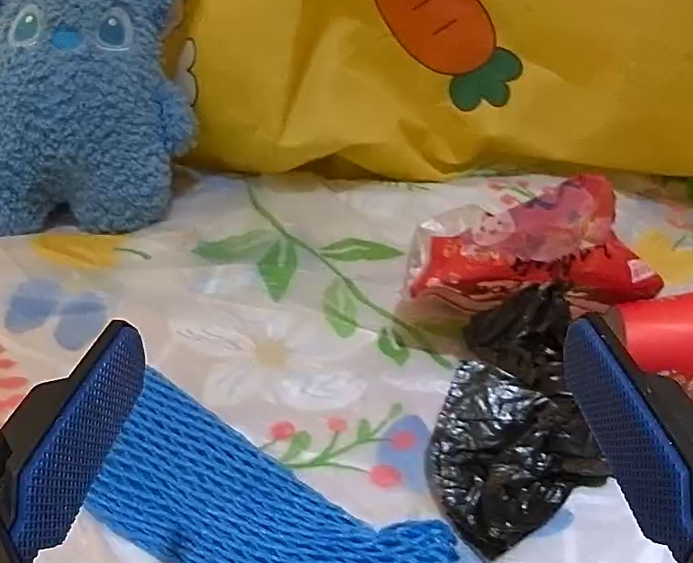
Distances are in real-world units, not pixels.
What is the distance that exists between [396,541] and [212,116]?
1.054ft

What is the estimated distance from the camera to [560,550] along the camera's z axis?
202 mm

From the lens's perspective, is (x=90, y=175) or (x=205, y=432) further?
(x=90, y=175)

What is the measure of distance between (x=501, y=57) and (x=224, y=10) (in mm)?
226

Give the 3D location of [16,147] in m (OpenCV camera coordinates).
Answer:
(-0.223, -0.080, 0.313)

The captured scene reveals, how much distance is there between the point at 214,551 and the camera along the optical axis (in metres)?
0.188

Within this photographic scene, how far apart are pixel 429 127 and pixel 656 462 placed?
1.337 feet

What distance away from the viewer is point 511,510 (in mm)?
211

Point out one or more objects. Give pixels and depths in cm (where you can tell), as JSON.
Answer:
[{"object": "crumpled black bag", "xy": [497, 458], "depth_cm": 21.6}, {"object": "red paper cup", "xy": [690, 338], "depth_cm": 24.7}, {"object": "blue plush toy", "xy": [64, 108], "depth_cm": 31.5}, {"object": "blue foam net", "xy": [262, 512]}, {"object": "flowered plastic cloth", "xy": [226, 314], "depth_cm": 31.3}, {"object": "red wrapper", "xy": [524, 243], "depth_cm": 27.1}]

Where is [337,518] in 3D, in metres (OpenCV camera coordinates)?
(-0.004, 0.097, 0.209)

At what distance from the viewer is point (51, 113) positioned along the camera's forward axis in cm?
31.3

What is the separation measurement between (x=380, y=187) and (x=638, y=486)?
0.362 metres

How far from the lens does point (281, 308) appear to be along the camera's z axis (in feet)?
1.050

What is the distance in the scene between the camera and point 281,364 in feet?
0.947

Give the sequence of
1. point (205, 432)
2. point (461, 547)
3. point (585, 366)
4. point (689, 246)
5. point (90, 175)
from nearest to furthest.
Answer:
point (585, 366)
point (461, 547)
point (205, 432)
point (90, 175)
point (689, 246)

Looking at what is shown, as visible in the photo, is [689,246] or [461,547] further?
[689,246]

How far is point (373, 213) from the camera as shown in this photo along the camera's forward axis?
0.401m

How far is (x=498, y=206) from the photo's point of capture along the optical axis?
40.6cm
